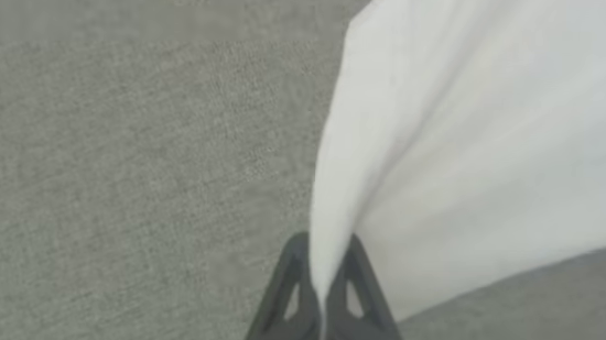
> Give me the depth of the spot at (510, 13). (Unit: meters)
0.163 m, roughly.
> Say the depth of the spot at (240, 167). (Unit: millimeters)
179 mm.
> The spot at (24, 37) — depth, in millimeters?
I'd estimate 222 mm.
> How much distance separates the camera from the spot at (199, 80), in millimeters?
The depth is 196 mm.
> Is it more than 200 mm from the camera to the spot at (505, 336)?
nope
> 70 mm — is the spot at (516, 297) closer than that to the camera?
nope
